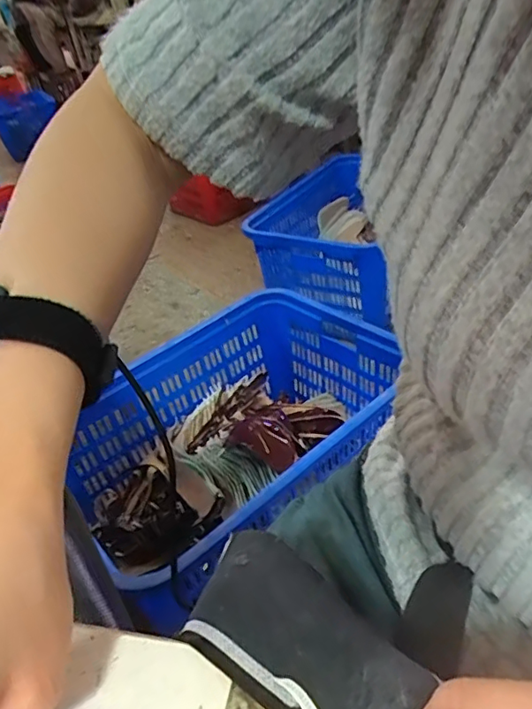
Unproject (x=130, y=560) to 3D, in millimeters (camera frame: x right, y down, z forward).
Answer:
(-231, 350, 926)

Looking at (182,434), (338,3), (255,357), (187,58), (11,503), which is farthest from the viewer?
(255,357)

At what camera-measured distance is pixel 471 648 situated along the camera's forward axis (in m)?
0.272

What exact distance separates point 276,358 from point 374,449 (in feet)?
2.940

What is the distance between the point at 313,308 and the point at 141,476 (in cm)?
50.8

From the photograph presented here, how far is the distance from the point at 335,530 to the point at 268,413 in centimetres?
57.5

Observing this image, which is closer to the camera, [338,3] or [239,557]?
[338,3]

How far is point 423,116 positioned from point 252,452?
0.732 m

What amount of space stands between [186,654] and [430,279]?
0.544ft

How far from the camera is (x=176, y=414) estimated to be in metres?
1.146

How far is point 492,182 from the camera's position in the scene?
169 mm

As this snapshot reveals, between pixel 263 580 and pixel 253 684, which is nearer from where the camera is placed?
pixel 253 684

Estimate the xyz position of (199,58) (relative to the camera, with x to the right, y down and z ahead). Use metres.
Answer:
(-0.029, -0.126, 0.232)

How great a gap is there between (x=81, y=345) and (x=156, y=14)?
0.152m

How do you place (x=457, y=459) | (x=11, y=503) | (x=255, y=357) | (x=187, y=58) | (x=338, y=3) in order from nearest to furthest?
1. (x=11, y=503)
2. (x=338, y=3)
3. (x=187, y=58)
4. (x=457, y=459)
5. (x=255, y=357)

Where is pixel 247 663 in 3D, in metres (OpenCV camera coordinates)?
(-0.007, 0.112, 0.197)

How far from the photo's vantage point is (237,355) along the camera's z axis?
1.215 metres

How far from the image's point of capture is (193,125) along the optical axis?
0.256m

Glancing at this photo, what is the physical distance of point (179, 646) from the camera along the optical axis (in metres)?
0.209

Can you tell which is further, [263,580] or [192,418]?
[192,418]

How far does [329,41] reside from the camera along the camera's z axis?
216mm

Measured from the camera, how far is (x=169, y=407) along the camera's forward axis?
1.135m

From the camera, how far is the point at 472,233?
173mm
